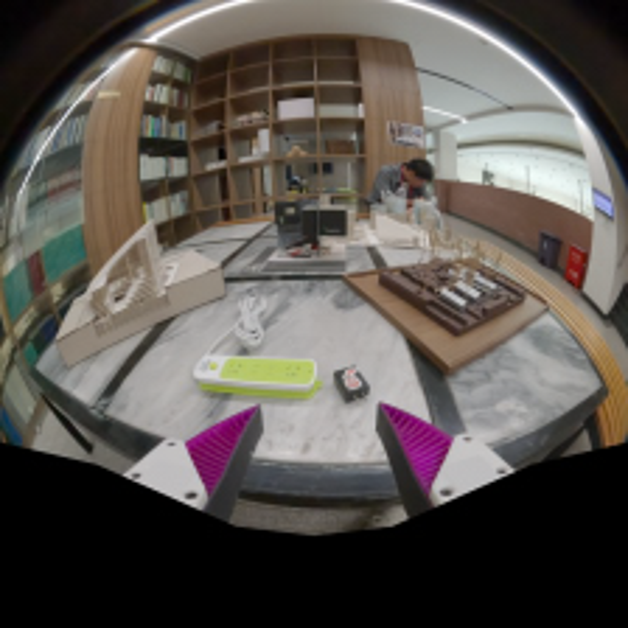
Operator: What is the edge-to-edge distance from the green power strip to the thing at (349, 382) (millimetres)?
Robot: 27 millimetres
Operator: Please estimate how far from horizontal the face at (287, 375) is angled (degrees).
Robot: 1°
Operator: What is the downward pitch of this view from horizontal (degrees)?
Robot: 31°
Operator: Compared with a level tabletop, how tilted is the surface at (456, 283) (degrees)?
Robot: 10°
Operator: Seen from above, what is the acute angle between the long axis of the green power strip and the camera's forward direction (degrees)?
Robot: 85°
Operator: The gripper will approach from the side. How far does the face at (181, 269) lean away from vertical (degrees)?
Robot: 88°
